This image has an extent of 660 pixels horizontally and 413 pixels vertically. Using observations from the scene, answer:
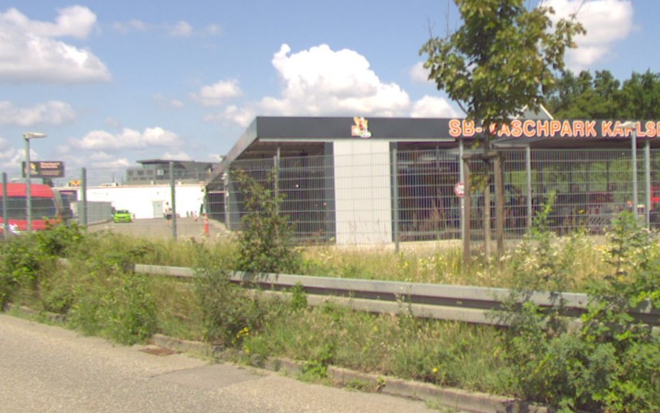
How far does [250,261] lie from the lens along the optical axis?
9.72m

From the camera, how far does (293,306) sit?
7645 mm

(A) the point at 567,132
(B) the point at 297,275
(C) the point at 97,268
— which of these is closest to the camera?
(B) the point at 297,275

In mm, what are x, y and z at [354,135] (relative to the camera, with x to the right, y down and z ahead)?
(791, -2072, 21856)

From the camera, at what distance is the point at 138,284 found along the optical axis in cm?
986

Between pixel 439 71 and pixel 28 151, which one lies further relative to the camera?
pixel 28 151

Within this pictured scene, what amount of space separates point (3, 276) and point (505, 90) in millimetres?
8702

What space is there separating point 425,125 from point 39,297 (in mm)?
13321

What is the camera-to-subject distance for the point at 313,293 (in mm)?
7672

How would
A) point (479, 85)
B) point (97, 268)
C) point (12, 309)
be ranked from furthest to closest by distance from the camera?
point (12, 309) → point (97, 268) → point (479, 85)

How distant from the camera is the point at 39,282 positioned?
468 inches

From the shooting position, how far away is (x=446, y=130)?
2237 cm

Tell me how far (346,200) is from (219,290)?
44.7ft

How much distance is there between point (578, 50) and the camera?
8968 mm

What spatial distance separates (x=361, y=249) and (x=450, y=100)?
2933 millimetres

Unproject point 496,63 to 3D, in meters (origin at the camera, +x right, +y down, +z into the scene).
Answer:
(2.07, -1.72, 8.87)

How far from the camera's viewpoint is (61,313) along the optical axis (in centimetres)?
1098

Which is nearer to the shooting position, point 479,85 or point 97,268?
point 479,85

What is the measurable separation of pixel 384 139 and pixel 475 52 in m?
13.1

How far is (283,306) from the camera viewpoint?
306 inches

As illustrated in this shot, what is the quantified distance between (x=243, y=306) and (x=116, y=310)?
1.75 meters

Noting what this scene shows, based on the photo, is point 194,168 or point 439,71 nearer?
point 439,71

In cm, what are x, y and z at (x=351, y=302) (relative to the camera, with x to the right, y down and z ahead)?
(23, 91, 716)
